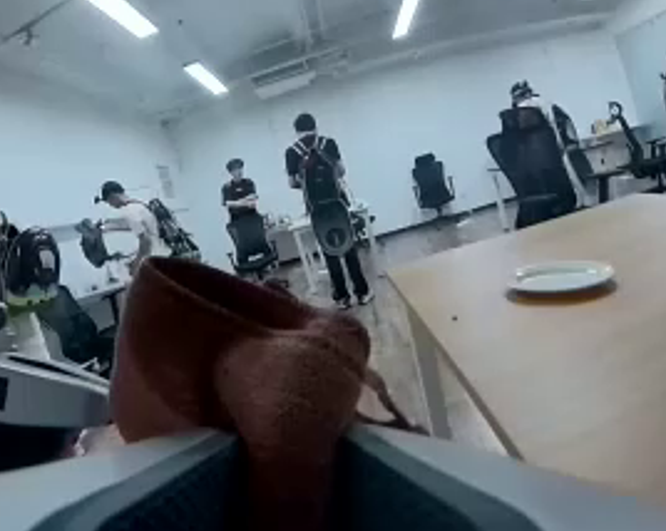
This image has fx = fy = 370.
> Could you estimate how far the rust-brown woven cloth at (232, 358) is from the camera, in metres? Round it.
The z-distance from the camera to the rust-brown woven cloth at (232, 358) is 0.1 meters.
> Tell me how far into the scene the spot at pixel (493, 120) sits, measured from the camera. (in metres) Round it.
Looking through the camera, the spot at pixel (493, 120) is about 5.7 meters away.
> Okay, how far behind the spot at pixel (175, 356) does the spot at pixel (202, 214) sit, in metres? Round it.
The spot at pixel (202, 214) is more remote from the camera than the spot at pixel (175, 356) by 5.8 meters.
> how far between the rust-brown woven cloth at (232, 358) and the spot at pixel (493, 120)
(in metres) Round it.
The segment joining the rust-brown woven cloth at (232, 358) and the spot at pixel (493, 120) has a length of 6.6 meters.
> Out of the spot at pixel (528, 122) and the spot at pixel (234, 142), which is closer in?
Comparing how far the spot at pixel (528, 122) and the spot at pixel (234, 142) are from the camera, the nearer is the spot at pixel (528, 122).
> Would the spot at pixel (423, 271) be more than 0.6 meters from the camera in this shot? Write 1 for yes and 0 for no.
1
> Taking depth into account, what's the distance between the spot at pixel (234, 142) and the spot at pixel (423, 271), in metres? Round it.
The spot at pixel (234, 142) and the spot at pixel (423, 271) sit about 5.6 meters from each other.
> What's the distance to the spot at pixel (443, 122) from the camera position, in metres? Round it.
Measured from the camera, the spot at pixel (443, 122) is 5.7 meters away.
